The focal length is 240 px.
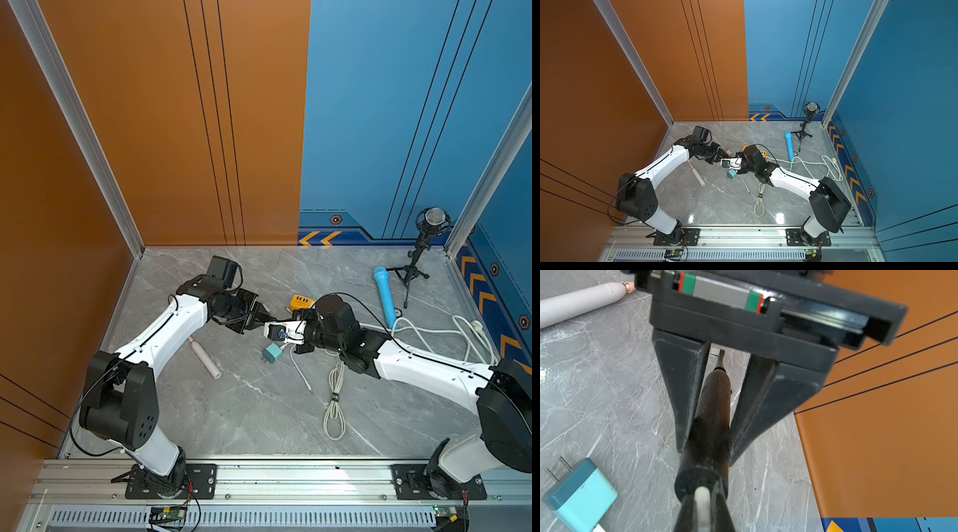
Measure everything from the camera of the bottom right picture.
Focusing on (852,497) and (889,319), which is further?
(852,497)

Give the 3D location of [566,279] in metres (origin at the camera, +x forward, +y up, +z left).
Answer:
(0.245, 0.136, 0.220)

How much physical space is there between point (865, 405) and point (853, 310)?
0.486 meters

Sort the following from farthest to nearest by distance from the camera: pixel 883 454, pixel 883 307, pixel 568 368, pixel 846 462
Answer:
pixel 846 462 → pixel 883 454 → pixel 568 368 → pixel 883 307

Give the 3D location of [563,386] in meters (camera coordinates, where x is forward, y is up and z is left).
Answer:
(0.220, 0.012, 0.190)

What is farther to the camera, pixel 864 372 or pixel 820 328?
pixel 864 372

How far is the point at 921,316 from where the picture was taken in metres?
0.482

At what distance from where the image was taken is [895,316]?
3.36 inches

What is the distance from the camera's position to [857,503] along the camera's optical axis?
1.748 ft

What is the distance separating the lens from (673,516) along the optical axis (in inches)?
11.18

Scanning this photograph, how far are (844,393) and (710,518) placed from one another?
51.7cm

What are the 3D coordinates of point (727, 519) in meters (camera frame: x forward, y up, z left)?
(0.084, -0.035, 0.008)

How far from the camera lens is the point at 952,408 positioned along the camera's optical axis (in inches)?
17.95

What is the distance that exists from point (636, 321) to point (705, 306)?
0.280 metres

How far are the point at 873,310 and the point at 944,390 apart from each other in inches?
18.25

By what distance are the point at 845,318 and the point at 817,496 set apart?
1.785 feet

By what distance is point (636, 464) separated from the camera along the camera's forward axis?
264 mm

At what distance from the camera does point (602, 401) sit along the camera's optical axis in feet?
0.813

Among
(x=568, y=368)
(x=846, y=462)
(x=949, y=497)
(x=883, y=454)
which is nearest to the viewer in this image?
(x=568, y=368)

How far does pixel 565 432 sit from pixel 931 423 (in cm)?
53.5

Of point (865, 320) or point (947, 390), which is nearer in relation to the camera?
point (865, 320)

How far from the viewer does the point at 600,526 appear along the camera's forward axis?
0.215 metres

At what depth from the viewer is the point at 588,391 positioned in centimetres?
23.9
